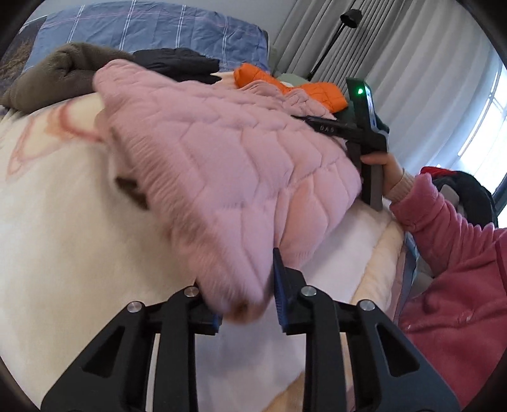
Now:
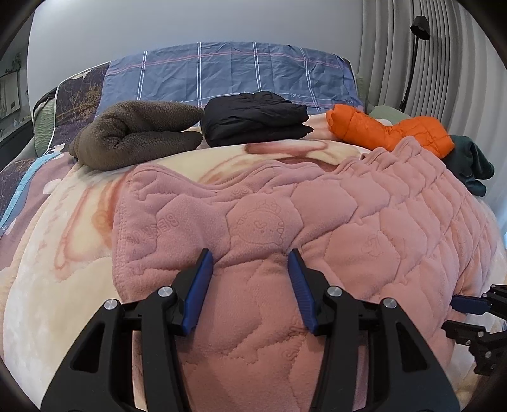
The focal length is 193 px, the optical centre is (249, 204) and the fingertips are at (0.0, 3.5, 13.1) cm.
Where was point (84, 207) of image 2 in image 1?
[33, 128]
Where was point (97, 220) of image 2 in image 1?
[50, 129]
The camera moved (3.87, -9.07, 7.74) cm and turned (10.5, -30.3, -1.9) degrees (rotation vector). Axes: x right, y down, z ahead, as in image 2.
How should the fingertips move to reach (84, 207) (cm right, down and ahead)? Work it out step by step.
In image 1: (33, 128)
Lens distortion: too large to triangulate
Estimated depth ≈ 21.7 cm
Right of the camera ≈ -25.4 cm
Down from the camera ≈ 0.5 cm
Offset = (right, down, depth) - fingertips = (-25.4, 0.5, 21.7) - (0.0, 3.5, 13.1) = (-25.4, -3.0, 8.6) cm
Is that point where the fingertips would close? no
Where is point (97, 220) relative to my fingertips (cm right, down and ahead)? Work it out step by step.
In image 1: (50, 129)
Lens distortion: too large to triangulate
Estimated depth ≈ 19.2 cm
Right of the camera ≈ -19.6 cm
Down from the camera ≈ 2.1 cm
Offset = (right, down, depth) - fingertips = (-19.6, 2.1, 19.2) - (0.0, 3.5, 13.1) = (-19.6, -1.4, 6.1) cm
Is that point where the fingertips would close? no
